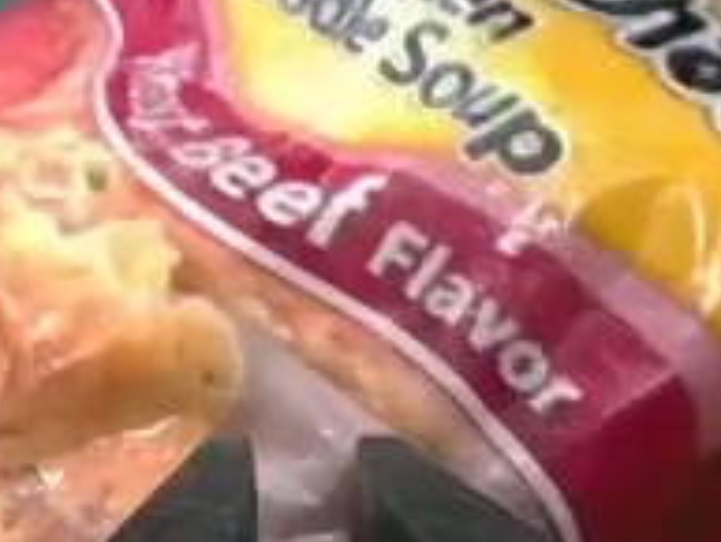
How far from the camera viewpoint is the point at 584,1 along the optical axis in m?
0.135

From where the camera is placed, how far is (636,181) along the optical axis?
119mm

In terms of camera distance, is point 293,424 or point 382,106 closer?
point 293,424

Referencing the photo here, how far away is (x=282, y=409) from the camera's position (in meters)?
0.111

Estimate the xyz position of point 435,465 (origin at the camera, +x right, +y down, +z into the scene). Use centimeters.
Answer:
(0.6, 1.6, 10.0)

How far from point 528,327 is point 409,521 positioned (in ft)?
0.098

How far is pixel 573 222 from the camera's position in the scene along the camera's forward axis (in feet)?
0.380

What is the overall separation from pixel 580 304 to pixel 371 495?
0.029 m

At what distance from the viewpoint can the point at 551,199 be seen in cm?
11.7

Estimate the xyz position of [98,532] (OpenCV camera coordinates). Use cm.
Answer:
(-2.4, 2.4, 11.0)

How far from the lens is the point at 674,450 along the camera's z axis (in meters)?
0.112

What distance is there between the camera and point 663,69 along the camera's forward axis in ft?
0.417

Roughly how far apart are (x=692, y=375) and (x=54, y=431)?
0.197 ft

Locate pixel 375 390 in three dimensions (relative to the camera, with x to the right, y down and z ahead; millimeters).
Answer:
(1, 11, 111)

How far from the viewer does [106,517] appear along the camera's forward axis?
11.1 centimetres

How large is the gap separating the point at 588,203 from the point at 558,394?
1.9cm

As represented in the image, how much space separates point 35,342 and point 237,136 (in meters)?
0.032

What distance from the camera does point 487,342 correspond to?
0.112 meters

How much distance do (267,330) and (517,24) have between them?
1.77 inches
